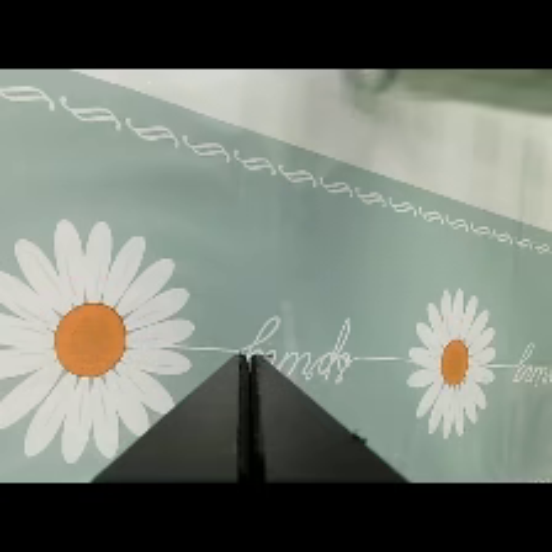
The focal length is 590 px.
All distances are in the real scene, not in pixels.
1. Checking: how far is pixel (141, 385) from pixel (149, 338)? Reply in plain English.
I get 25 millimetres.
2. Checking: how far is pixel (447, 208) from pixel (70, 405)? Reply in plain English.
I get 325 millimetres.
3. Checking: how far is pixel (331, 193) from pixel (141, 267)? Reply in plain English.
I get 147 millimetres.
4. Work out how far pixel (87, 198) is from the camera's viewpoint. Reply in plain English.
About 295 millimetres from the camera.
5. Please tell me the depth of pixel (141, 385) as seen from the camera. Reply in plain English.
Its depth is about 313 millimetres.
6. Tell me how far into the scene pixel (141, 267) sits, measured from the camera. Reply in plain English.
313 millimetres from the camera.
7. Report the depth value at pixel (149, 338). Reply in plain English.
The camera is 315 millimetres from pixel (149, 338).
